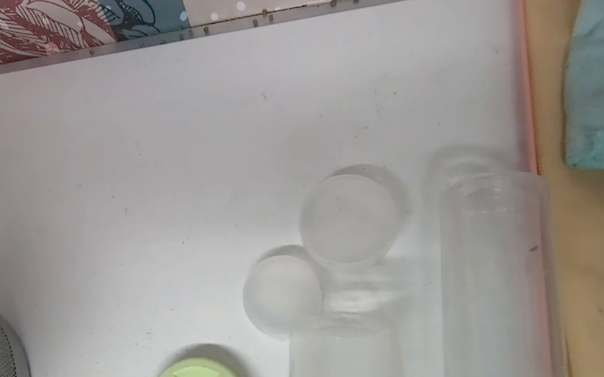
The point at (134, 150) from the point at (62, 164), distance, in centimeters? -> approx 8 centimeters
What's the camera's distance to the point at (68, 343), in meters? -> Close to 0.31 meters.
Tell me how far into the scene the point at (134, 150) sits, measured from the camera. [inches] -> Looks like 15 inches.
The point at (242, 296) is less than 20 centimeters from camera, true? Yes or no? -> No.
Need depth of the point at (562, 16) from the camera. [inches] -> Estimated at 15 inches.
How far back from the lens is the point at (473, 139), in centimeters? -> About 36 centimeters.
